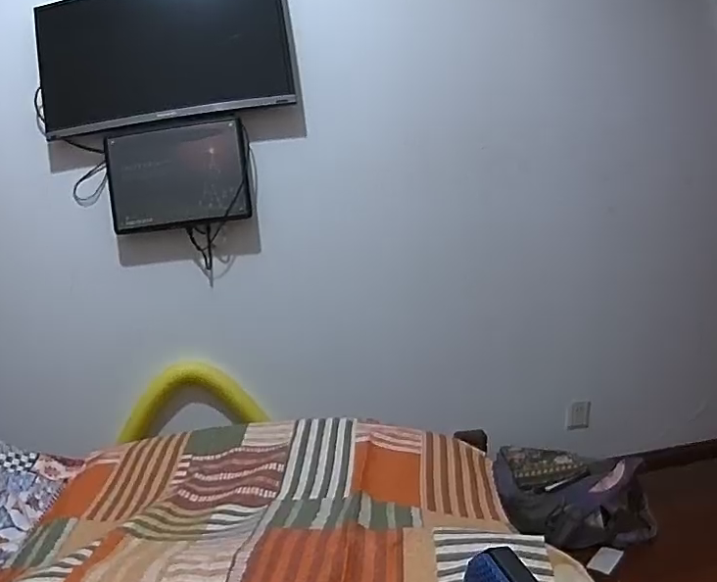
I'd like the distance from the camera to pixel (545, 525).
Answer: 1.56 m
Where in the image can you see a TV? If it isn't there, say "N/A".
Answer: (167, 51)
